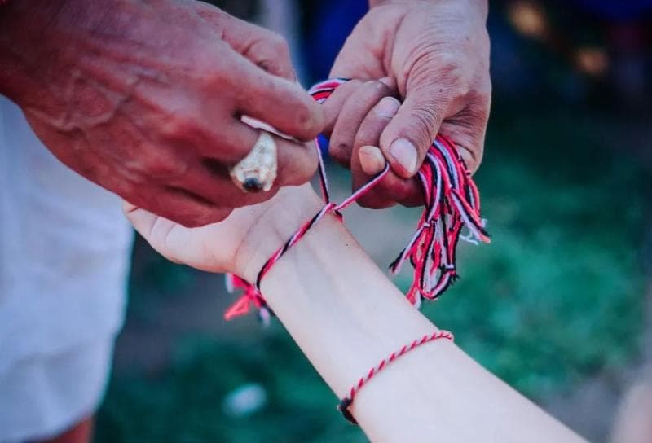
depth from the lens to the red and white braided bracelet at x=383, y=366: 56.7 centimetres
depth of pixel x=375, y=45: 71.5 centimetres
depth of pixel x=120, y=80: 53.9 centimetres
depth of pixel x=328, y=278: 60.7 centimetres
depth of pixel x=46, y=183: 79.1 centimetres
